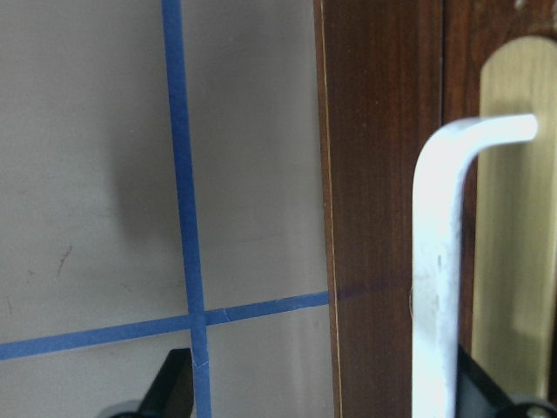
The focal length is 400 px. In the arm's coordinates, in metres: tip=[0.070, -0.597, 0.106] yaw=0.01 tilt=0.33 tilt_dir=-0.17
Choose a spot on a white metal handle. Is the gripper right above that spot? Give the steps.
White metal handle: at (449, 151)
Where the gripper would land: (246, 272)
Gap right in the image ≈ 0.020 m
Gap up in the image ≈ 0.080 m
Image right, in the arm's axes = (cos(yaw), sin(yaw)) = (cos(0.01), sin(0.01)) = (1.000, 0.010)
Image up, in the arm's axes = (-sin(yaw), cos(yaw)) = (-0.010, 1.000)
Move = gap right * image right + gap up * image up = 0.020 * (1.000, 0.010) + 0.080 * (-0.010, 1.000) = (0.019, 0.080) m
Target = tip + move = (0.070, -0.597) + (0.019, 0.080) = (0.089, -0.517) m
Length of the move = sqrt(0.019^2 + 0.080^2) = 0.082 m
Lined up (within 0.02 m)? 0.082 >= 0.02, so no
